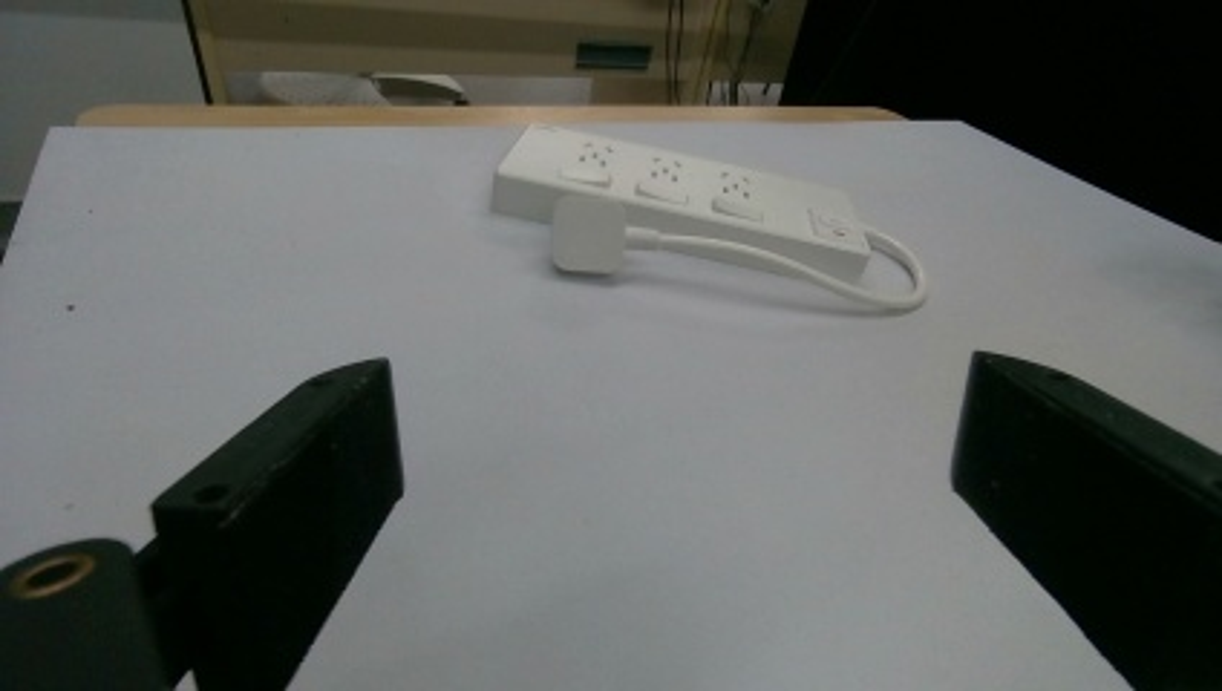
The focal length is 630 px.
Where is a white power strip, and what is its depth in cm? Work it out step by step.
Position in the image: (698, 197)
Edge pixels: (501, 165), (865, 238)
Apparent size = √((865 - 501)² + (238 - 165)²) = 371 px
Actual size ≈ 21.0 cm
Depth = focal length × actual size / apparent size = 630 × 21.0 / 371 = 35.7 cm
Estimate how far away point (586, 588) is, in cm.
18.7
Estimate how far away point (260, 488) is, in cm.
6.4
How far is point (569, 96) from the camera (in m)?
2.199
